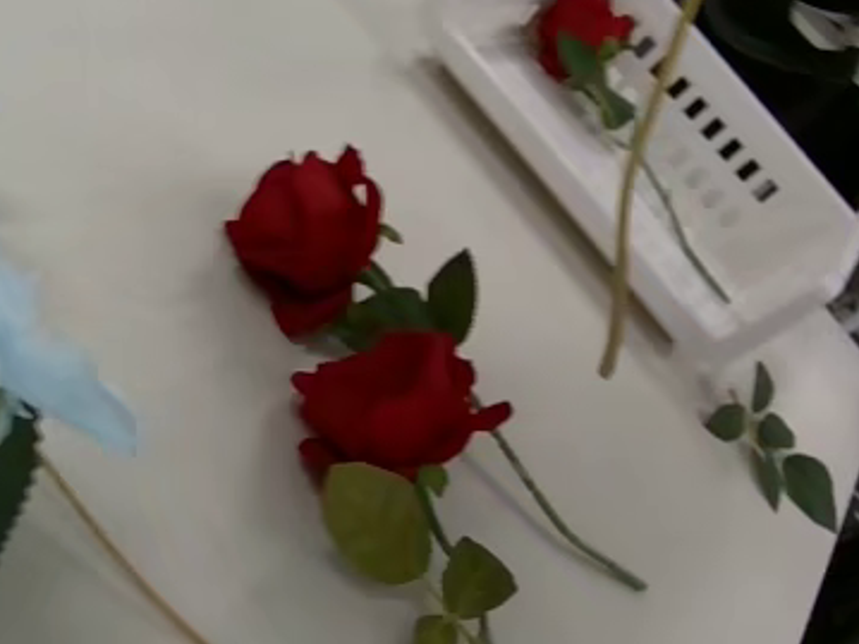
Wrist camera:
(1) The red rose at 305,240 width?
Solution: Probably around 7.7 centimetres.
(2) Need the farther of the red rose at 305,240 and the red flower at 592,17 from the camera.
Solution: The red flower is further away.
